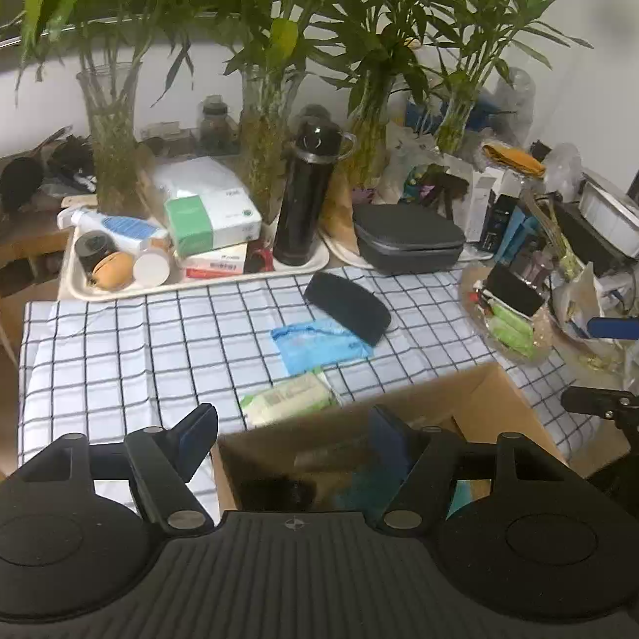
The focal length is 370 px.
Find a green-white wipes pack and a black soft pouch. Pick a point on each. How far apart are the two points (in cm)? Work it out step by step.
Green-white wipes pack: at (287, 398), depth ≈ 40.9 cm
Black soft pouch: at (346, 307), depth ≈ 50.8 cm
Gap across the image ≈ 13.5 cm
Depth gap = 50.8 - 40.9 = 9.9 cm
Total distance = sqrt(gap across the image^2 + depth gap^2) = sqrt(13.5^2 + 9.9^2) = 16.7 cm
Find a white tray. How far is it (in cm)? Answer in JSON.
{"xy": [199, 285], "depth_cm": 51.5}
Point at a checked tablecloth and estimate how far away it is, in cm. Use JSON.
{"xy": [125, 344], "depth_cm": 43.6}
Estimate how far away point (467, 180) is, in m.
0.651
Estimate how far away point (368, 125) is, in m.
0.623
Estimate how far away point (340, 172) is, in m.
0.518
